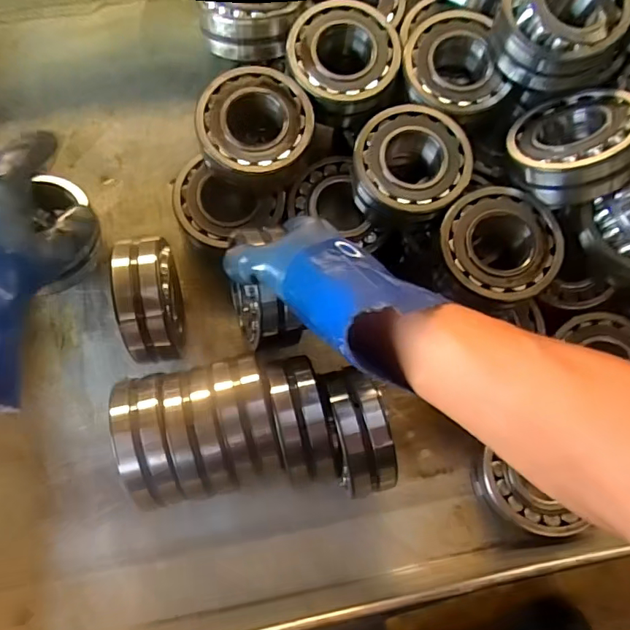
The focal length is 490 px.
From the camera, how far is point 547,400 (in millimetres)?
264

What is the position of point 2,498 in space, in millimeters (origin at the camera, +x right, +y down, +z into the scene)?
(-311, 183, 467)

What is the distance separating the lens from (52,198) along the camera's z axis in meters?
0.506

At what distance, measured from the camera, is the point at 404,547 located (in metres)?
0.475

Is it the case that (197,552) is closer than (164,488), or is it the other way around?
(164,488)

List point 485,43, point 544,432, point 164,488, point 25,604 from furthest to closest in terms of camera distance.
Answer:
1. point 485,43
2. point 25,604
3. point 164,488
4. point 544,432

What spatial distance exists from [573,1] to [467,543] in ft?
1.761

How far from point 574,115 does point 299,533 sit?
0.490 meters

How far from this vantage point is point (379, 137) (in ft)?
1.692

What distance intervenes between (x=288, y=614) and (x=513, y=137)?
52.0 centimetres

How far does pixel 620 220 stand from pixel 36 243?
1.705 feet

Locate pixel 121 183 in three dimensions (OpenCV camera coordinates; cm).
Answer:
(-22.2, -14.8, 57.8)

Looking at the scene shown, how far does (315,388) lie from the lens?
40.4cm

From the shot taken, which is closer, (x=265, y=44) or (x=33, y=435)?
(x=33, y=435)

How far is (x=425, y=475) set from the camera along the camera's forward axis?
502 millimetres

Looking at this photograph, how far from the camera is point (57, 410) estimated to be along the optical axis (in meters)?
0.498

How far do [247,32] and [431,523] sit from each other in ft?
1.818

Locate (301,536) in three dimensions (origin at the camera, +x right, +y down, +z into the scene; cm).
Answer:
(-1.4, 22.1, 47.1)

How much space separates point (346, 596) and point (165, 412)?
0.258 m

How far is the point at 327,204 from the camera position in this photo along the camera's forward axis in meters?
0.580

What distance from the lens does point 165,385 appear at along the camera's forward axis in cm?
41.4

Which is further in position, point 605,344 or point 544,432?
point 605,344

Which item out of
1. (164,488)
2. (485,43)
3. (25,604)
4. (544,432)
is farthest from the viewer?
(485,43)
